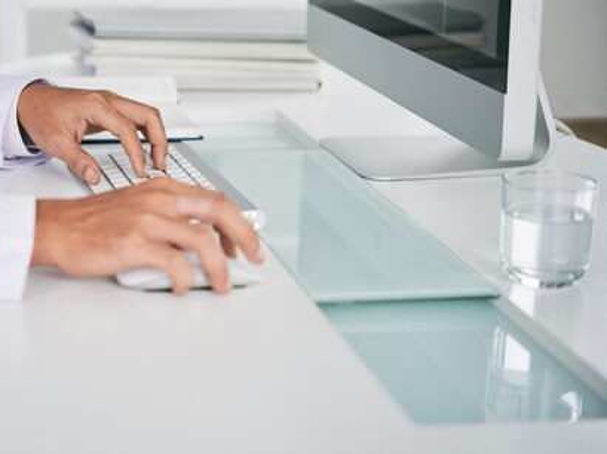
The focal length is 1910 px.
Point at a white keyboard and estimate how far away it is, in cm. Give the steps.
Pixel: (174, 169)
Opposite edges: (88, 149), (264, 215)
Size in the image = sqrt((264 - 88)^2 + (215 - 149)^2) = 188 px
Actual size: about 16.2 cm
Depth = focal length * actual size / size in the image = 1910 * 16.2 / 188 = 164.6 cm
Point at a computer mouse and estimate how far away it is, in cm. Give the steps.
Pixel: (201, 281)
Opposite edges: (117, 279), (260, 273)
Size in the image = sqrt((260 - 117)^2 + (279 - 273)^2) = 143 px
Actual size: about 10.3 cm
Depth = focal length * actual size / size in the image = 1910 * 10.3 / 143 = 137.6 cm
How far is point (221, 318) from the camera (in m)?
1.339
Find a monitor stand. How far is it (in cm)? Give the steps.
Pixel: (435, 152)
Opposite edges: (325, 149), (551, 143)
Size in the image = sqrt((551 - 325)^2 + (149 - 143)^2) = 226 px
Actual size: about 20.8 cm
Depth = focal length * actual size / size in the image = 1910 * 20.8 / 226 = 175.8 cm
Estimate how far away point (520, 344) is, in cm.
137.4
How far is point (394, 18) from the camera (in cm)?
179.8
